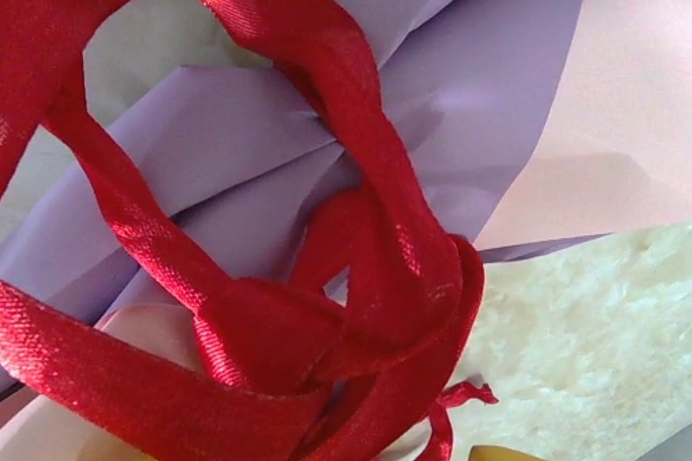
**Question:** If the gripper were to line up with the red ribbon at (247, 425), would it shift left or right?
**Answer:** It's left for the red ribbon at (247, 425).

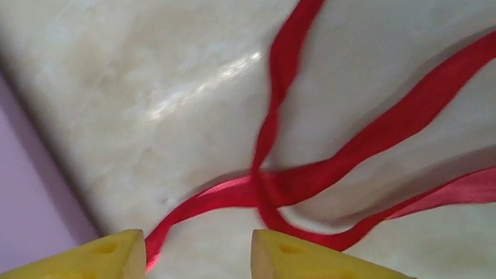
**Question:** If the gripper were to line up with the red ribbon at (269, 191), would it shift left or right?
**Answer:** It's right for the red ribbon at (269, 191).

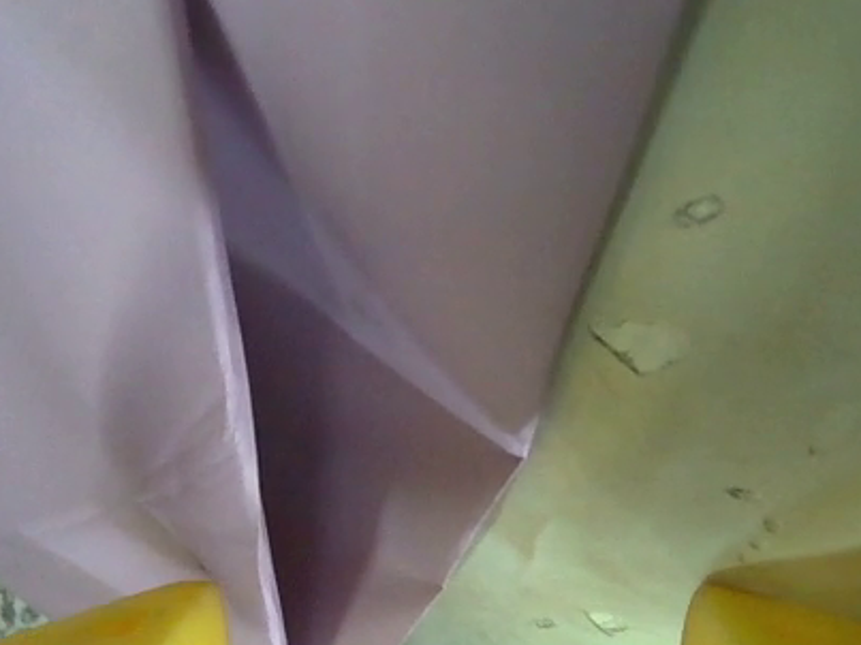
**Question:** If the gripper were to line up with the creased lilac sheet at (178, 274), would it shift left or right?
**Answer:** It's left for the creased lilac sheet at (178, 274).

